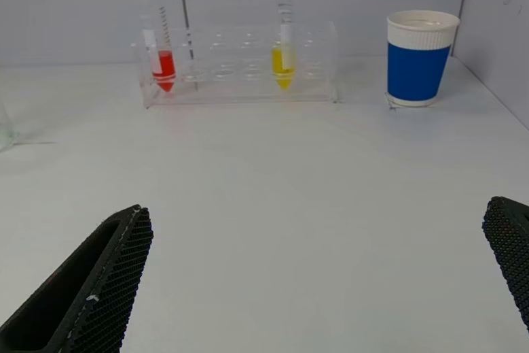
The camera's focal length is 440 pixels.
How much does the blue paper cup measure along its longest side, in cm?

11

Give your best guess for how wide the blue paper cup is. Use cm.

6

